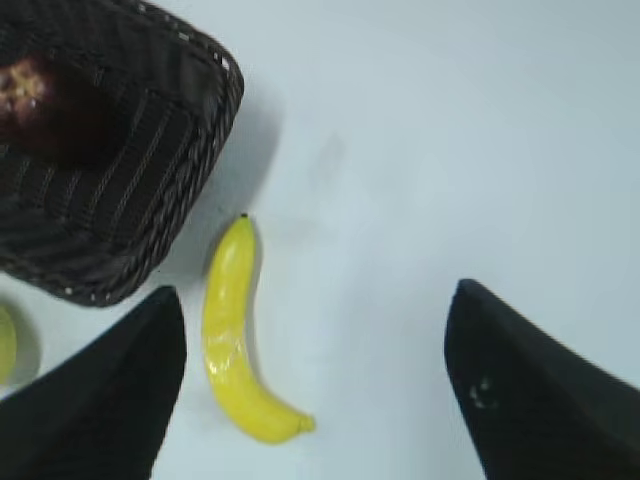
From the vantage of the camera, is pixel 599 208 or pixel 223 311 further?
pixel 599 208

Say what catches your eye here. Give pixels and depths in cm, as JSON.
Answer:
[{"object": "long yellow banana", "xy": [232, 335], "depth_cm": 37.2}]

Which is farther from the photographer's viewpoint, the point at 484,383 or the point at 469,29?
the point at 469,29

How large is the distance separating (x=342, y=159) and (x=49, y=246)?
23.1 centimetres

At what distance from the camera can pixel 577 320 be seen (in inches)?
16.56

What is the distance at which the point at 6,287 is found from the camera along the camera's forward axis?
0.388 meters

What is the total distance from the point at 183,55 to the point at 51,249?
0.543 feet

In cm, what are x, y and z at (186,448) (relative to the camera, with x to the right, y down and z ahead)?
(-10.8, 18.1, 39.4)

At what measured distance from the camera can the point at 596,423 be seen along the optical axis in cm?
6.6

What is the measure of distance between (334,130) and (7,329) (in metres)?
0.300

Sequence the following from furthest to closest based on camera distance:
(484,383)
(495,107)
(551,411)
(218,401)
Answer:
(495,107)
(218,401)
(484,383)
(551,411)

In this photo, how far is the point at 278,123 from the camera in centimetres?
40.9

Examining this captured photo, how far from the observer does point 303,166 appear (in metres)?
0.409

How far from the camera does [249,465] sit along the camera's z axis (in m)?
0.397

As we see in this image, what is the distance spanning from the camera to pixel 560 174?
0.425 meters

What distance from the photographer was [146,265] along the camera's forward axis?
12.77 inches

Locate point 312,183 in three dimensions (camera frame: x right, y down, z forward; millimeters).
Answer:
(-8, -32, 408)

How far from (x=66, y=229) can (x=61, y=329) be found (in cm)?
7.9
